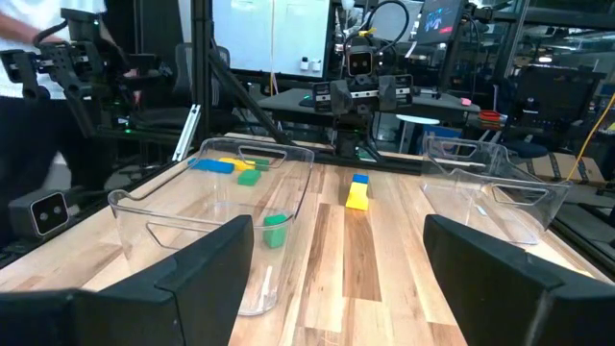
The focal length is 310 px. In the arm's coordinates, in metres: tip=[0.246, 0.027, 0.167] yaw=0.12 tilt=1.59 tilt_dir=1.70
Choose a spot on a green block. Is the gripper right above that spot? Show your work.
Green block: at (274, 235)
Spot straight below the gripper: below the picture
Error right in the picture ≈ -0.046 m
Error up in the picture ≈ 0.257 m
Picture right, in the arm's axes = (cos(yaw), sin(yaw)) = (cos(0.12), sin(0.12)) = (0.993, 0.120)
Picture up, in the arm's axes = (-sin(yaw), cos(yaw)) = (-0.120, 0.993)
Move = error right · picture right + error up · picture up = -0.046 · (0.993, 0.120) + 0.257 · (-0.120, 0.993) = (-0.077, 0.250) m
Goal = tip + move = (0.246, 0.027) + (-0.077, 0.250) = (0.169, 0.277) m
Distance to move = √((-0.077)² + 0.250²) = 0.262 m
Lined up (within 0.02 m)? 0.262 ≥ 0.02, so no
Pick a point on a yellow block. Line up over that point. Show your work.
Yellow block: at (357, 202)
Spot straight below the gripper: below the picture
Error right in the picture ≈ 0.084 m
Error up in the picture ≈ 0.404 m
Picture right, in the arm's axes = (cos(yaw), sin(yaw)) = (cos(0.12), sin(0.12)) = (0.993, 0.120)
Picture up, in the arm's axes = (-sin(yaw), cos(yaw)) = (-0.120, 0.993)
Move = error right · picture right + error up · picture up = 0.084 · (0.993, 0.120) + 0.404 · (-0.120, 0.993) = (0.035, 0.411) m
Goal = tip + move = (0.246, 0.027) + (0.035, 0.411) = (0.281, 0.438) m
Distance to move = √(0.035² + 0.411²) = 0.412 m
Lined up before moving (within 0.02 m)? 0.412 ≥ 0.02, so no
